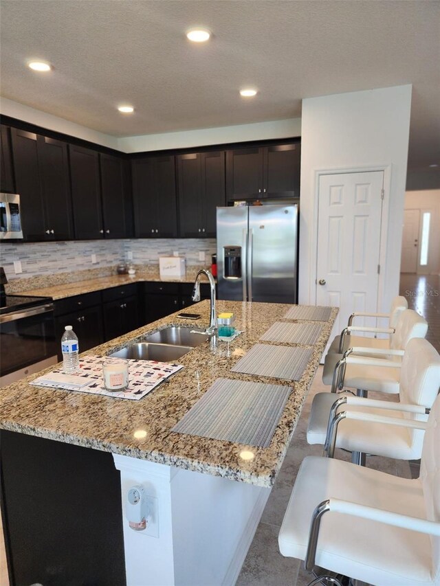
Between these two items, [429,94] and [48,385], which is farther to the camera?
[429,94]

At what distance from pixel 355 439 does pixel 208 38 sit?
2.47 meters

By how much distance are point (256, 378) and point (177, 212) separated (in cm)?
368

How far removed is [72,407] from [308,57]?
2.75m

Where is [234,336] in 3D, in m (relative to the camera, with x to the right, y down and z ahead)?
(0.08, 0.23, 2.03)

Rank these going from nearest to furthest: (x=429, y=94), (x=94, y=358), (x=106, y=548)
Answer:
(x=106, y=548)
(x=94, y=358)
(x=429, y=94)

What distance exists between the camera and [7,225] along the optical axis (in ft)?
10.5

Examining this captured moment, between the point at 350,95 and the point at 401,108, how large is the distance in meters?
0.46

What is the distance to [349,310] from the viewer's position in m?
3.83

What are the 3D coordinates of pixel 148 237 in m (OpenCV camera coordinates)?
(-0.95, -0.74, 5.00)

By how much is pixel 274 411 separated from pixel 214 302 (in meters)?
0.97

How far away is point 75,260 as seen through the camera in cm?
452

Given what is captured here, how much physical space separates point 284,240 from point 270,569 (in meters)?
2.82

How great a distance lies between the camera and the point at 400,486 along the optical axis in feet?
4.10

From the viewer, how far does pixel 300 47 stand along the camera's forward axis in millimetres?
2523

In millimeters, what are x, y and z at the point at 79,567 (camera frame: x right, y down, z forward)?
(-465, 907, 1240)

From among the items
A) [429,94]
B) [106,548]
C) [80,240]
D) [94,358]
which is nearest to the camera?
[106,548]

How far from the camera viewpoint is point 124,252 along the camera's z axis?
541 centimetres

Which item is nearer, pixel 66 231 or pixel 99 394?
pixel 99 394

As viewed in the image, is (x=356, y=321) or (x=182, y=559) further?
(x=356, y=321)

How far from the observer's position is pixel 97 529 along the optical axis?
118 centimetres

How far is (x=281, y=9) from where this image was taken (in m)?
2.10

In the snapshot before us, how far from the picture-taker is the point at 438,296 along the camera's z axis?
8055 mm
